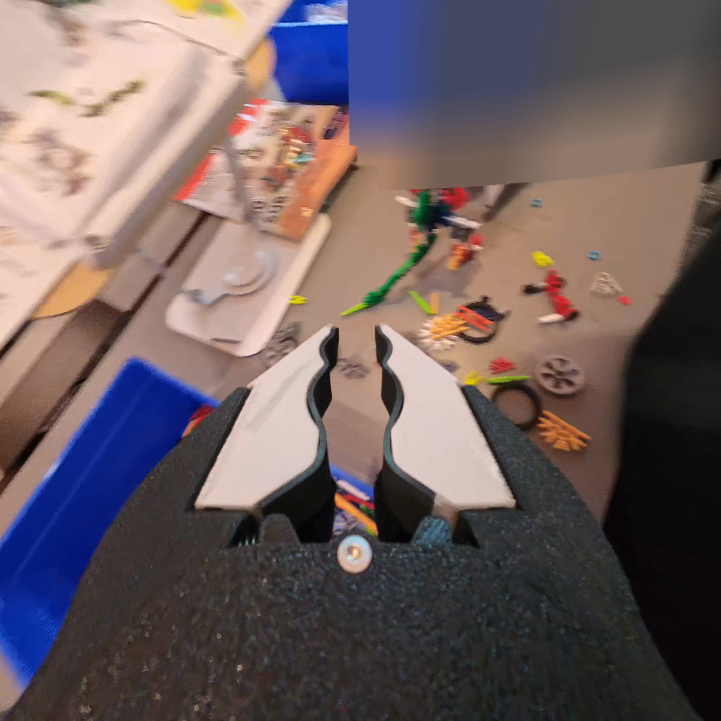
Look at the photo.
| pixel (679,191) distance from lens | 31.9 cm |
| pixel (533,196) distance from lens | 35.7 cm |
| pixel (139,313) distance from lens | 43.3 cm |
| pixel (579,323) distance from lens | 29.7 cm |
